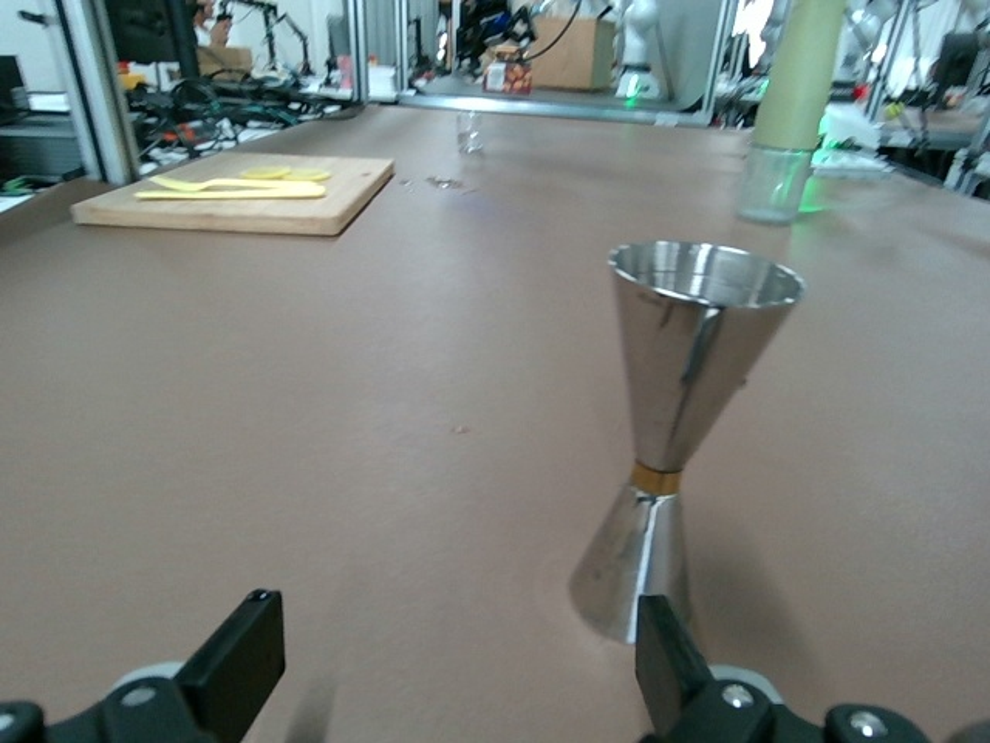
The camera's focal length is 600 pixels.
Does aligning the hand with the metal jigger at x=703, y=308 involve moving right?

yes

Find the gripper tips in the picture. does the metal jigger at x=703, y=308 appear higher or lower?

higher

